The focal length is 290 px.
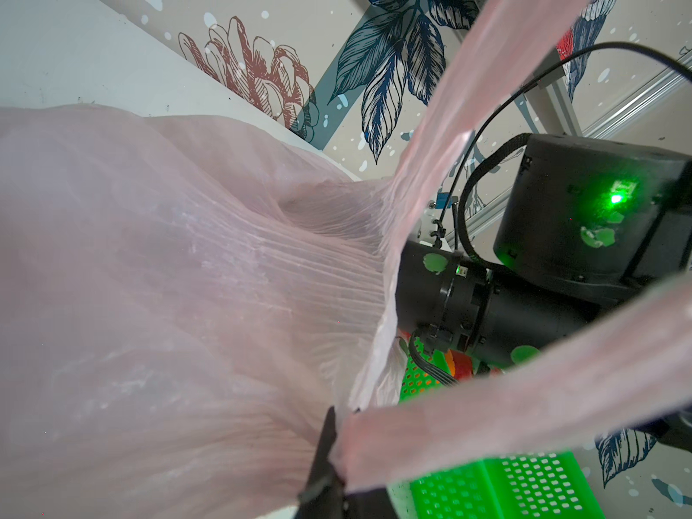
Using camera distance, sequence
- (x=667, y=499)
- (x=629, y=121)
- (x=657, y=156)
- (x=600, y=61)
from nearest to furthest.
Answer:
(x=657, y=156)
(x=667, y=499)
(x=600, y=61)
(x=629, y=121)

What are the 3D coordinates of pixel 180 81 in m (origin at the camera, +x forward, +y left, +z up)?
(0.416, 0.242, 0.243)

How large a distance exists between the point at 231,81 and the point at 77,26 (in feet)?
0.702

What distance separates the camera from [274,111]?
0.569 metres

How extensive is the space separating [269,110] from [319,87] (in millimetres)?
108

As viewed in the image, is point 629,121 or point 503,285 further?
point 629,121

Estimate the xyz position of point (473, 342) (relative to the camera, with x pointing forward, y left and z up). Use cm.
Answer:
(16.4, -7.1, -4.3)

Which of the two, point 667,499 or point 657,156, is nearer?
point 657,156

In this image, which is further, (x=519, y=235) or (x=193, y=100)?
(x=193, y=100)

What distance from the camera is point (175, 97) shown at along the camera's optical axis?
1.286 ft

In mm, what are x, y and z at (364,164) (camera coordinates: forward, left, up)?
(717, -45, 219)

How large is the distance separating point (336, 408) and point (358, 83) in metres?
0.610

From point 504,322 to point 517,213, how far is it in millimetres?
56

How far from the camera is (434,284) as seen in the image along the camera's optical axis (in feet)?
0.560

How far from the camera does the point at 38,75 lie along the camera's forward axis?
0.877 feet

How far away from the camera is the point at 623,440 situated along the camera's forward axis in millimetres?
622

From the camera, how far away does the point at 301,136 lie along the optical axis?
0.619 meters

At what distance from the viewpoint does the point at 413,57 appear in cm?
56.5

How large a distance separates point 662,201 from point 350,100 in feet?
1.873

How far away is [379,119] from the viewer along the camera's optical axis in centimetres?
64.3

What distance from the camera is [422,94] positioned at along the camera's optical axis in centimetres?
62.3

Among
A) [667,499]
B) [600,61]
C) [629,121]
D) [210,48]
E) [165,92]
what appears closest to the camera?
[165,92]
